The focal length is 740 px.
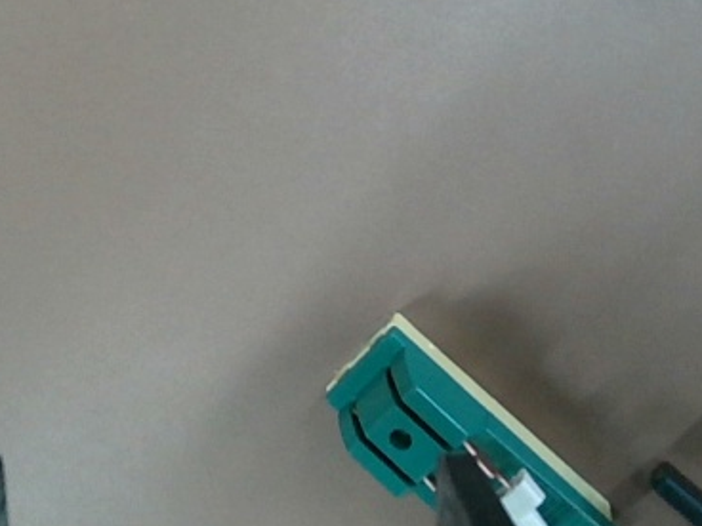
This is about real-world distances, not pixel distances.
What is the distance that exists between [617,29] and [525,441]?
0.537 ft

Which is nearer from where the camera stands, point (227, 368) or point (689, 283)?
point (689, 283)

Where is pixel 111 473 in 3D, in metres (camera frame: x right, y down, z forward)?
(-0.123, 0.108, 0.375)

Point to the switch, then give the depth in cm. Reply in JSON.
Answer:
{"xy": [418, 418], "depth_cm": 28.7}

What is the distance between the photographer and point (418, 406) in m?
0.28

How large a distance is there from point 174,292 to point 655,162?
0.692 feet

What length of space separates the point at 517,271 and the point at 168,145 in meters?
0.16

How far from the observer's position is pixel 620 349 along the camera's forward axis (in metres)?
0.31

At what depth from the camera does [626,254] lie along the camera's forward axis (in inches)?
11.78

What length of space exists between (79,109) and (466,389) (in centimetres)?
21.3

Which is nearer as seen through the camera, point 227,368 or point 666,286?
point 666,286

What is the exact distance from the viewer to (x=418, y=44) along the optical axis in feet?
0.97

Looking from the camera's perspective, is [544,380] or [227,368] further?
[227,368]

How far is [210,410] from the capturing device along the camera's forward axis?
35.4 centimetres

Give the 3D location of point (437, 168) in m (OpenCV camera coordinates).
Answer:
(0.035, -0.039, 0.305)

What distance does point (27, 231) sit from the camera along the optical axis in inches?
13.88

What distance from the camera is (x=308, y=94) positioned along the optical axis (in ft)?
1.01

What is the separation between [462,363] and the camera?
12.71 inches
